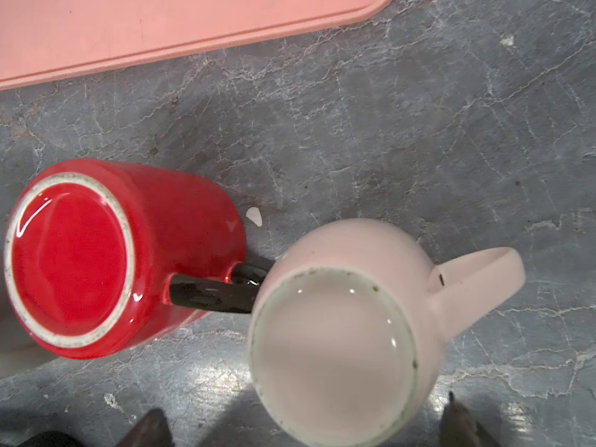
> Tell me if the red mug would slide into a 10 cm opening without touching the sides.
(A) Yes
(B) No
(A) Yes
